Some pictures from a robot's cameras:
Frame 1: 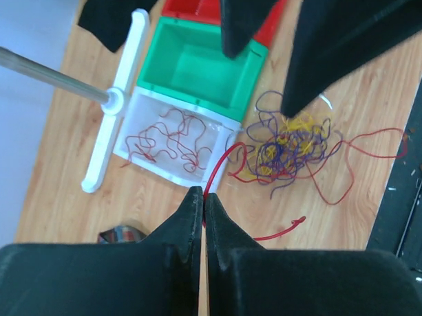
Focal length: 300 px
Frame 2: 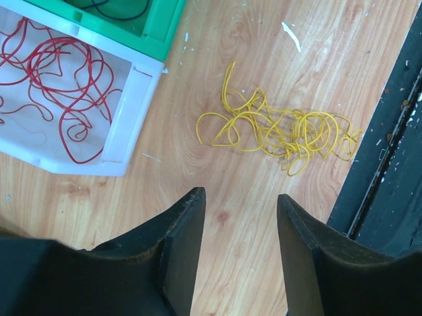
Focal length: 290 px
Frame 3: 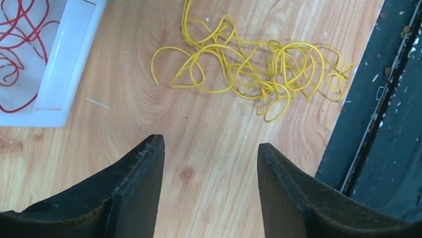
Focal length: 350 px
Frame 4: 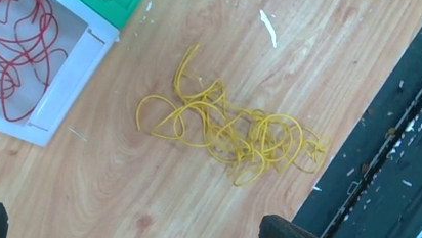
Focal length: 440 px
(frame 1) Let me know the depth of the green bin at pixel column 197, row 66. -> 21.1in
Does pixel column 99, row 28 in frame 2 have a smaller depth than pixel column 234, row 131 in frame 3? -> yes
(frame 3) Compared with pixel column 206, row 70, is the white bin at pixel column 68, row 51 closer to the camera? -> yes
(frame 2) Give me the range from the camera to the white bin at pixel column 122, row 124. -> 10.9in
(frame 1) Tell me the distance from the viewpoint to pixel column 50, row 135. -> 26.9in
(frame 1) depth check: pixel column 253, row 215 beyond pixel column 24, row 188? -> no
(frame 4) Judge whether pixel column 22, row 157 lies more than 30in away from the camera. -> no
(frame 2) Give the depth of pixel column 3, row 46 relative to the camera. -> 11.9in
